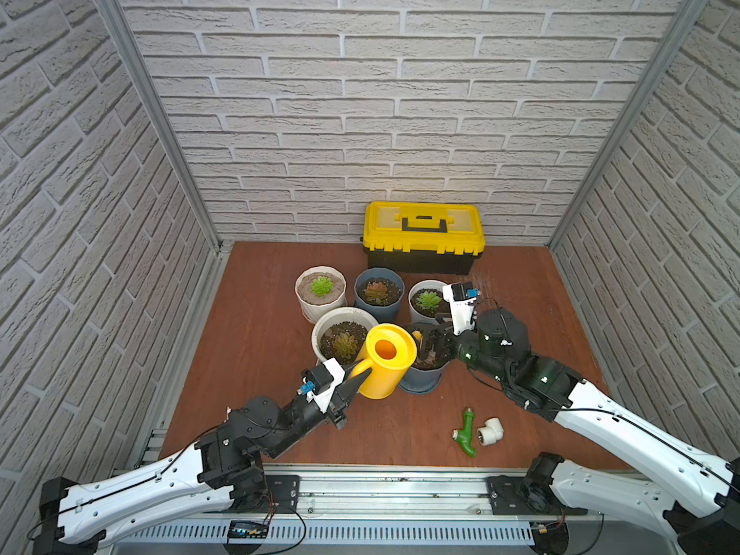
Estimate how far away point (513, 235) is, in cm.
124.3
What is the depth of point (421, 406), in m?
0.88
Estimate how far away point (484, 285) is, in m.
1.13
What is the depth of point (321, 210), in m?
1.16
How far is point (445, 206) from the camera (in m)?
1.09
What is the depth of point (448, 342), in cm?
62.9
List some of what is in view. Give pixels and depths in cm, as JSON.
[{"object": "cream faceted pot clay soil", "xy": [319, 289], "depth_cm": 95.2}, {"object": "green succulent small white pot", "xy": [428, 300], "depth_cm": 95.1}, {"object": "bright green succulent cream pot", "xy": [322, 286], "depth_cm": 95.6}, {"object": "yellow black toolbox", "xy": [418, 237], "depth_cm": 101.9}, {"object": "reddish succulent back blue pot", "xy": [375, 291], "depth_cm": 96.6}]
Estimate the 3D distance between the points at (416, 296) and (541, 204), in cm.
53.9
